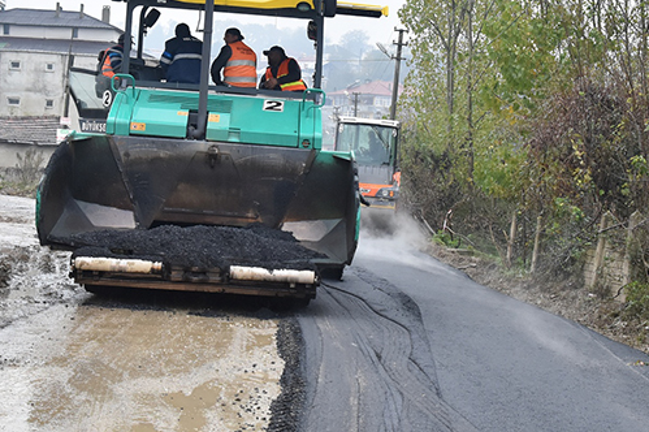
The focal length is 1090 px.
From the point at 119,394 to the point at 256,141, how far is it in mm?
5254

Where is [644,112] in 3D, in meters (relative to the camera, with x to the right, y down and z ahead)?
(4.49, -1.45, 15.07)

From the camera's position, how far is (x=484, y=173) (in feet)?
67.9

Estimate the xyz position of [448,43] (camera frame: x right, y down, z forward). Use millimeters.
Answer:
(3581, -4985, 31351)

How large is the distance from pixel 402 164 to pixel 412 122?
4.43ft

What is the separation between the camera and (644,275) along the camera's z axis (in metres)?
13.9

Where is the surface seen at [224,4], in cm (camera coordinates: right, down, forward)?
(-114, -242, 1256)

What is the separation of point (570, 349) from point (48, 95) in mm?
66015

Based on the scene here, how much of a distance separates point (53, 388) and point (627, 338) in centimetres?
714

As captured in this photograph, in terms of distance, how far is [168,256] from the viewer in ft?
36.6

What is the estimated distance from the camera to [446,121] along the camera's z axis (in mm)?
29772

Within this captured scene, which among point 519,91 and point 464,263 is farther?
point 464,263

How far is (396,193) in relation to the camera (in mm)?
28621

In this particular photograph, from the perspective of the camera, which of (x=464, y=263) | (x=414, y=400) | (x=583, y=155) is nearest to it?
(x=414, y=400)

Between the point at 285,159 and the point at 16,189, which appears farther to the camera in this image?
the point at 16,189

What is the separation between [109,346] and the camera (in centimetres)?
924

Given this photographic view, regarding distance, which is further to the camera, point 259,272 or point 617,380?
point 259,272

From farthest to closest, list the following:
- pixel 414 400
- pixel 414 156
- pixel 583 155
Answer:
pixel 414 156 > pixel 583 155 > pixel 414 400

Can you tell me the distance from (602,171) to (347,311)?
5.68 meters

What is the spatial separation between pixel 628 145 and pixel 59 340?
937 centimetres

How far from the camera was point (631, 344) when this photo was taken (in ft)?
39.2

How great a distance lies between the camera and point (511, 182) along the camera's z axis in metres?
19.5

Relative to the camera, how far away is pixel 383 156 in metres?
28.8
